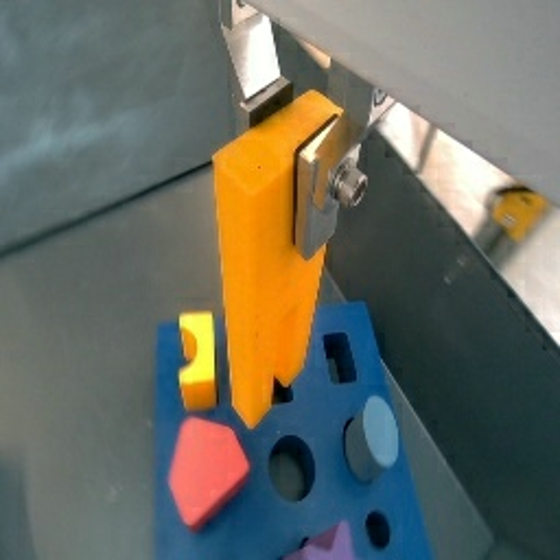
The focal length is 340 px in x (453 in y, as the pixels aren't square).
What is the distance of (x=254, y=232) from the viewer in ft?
0.420

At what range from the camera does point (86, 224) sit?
0.449 m

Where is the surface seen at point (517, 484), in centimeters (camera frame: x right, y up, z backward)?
(23.0, -14.5, -31.9)

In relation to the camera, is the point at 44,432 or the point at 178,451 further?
the point at 44,432

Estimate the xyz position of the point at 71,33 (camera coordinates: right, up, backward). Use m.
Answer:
(-0.255, 0.232, -0.425)

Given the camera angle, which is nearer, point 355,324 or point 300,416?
point 300,416

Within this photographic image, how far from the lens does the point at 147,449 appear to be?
34.4cm

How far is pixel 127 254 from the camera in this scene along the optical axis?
43.8 cm

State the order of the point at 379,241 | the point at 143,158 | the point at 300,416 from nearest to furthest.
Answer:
the point at 300,416 < the point at 379,241 < the point at 143,158

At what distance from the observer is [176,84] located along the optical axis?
19.22 inches

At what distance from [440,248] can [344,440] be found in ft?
0.563

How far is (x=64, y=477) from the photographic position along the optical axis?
32.4 centimetres

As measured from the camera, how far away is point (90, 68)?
1.436ft

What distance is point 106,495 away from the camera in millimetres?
322

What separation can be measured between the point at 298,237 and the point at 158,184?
40.0 centimetres

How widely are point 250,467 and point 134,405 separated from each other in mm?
142

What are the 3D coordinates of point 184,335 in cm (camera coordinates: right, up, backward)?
(-8.0, -3.8, -30.7)

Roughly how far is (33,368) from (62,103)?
0.246m

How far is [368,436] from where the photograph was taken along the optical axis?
27.6 centimetres

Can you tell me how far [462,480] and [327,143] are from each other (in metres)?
0.363

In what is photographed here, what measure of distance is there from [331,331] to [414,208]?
0.130m

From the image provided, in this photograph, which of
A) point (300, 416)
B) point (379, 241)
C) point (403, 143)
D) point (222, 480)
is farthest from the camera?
point (403, 143)

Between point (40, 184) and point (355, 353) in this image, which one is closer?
point (355, 353)
